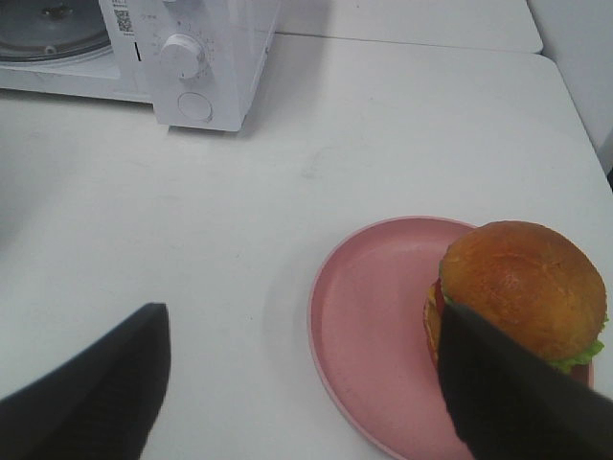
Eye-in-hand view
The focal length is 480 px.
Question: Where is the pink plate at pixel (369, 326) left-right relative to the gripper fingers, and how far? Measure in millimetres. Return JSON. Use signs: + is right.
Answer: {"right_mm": 55}

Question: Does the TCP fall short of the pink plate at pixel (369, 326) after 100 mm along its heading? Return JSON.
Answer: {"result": true}

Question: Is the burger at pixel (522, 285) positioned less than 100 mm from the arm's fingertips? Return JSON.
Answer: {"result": false}

